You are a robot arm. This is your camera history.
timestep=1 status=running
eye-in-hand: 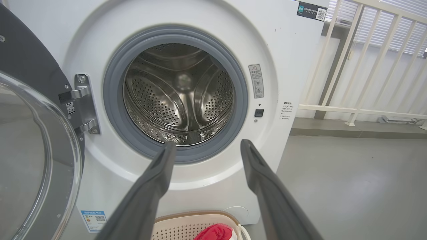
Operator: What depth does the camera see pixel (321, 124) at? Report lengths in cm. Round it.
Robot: 155 centimetres.
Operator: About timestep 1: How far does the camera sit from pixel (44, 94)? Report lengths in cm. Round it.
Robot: 24 centimetres.
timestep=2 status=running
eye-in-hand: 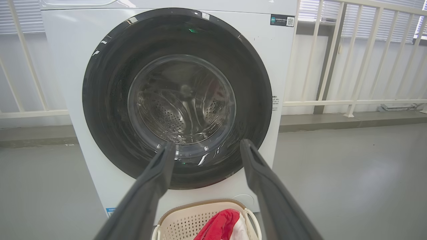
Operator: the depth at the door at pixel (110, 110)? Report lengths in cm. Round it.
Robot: 41 centimetres.
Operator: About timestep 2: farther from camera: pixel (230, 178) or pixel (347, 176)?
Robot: Pixel (347, 176).
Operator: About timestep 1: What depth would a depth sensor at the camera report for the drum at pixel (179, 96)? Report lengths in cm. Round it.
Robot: 73 centimetres.
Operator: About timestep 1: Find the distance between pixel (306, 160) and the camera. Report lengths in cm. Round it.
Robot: 106 centimetres.
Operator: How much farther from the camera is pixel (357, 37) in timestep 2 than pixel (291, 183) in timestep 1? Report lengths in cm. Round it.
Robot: 55 centimetres.
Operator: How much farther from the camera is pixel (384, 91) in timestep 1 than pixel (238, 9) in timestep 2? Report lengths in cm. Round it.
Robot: 108 centimetres.
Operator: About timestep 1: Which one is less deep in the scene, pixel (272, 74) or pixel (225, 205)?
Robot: Pixel (272, 74).
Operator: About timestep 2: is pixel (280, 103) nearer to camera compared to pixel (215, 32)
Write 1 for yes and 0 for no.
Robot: 0
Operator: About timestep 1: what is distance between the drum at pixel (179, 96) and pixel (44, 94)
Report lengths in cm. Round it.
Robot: 51 centimetres.
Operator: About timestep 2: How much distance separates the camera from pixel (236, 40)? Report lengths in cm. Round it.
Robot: 37 centimetres.
